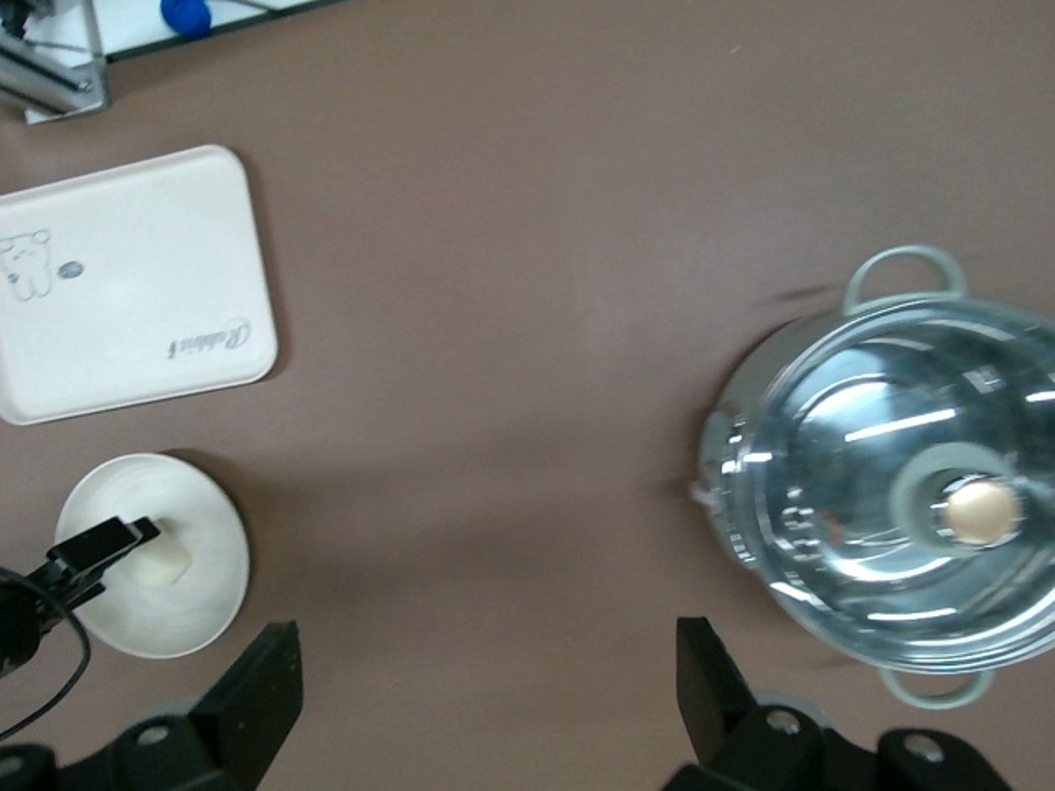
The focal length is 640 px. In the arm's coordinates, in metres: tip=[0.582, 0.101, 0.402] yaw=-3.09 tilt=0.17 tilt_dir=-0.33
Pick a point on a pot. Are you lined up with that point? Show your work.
Pot: pixel (877, 449)
Where the gripper would land: (585, 440)
Gap right in the picture ≈ 0.229 m
Gap up in the picture ≈ -0.001 m
Picture right, in the arm's axes = (cos(yaw), sin(yaw)) = (cos(-3.09), sin(-3.09)) = (-0.999, -0.052)
Picture up, in the arm's axes = (-sin(yaw), cos(yaw)) = (0.052, -0.999)
Move = gap right × picture right + gap up × picture up = 0.229 × (-0.999, -0.052) + (-0.001) × (0.052, -0.999) = (-0.229, -0.011) m
Goal = tip + move = (0.582, 0.101) + (-0.229, -0.011) = (0.353, 0.090) m
Distance to move = √((-0.229)² + (-0.011)²) = 0.229 m
Lined up (within 0.02 m)? 0.229 ≥ 0.02, so no
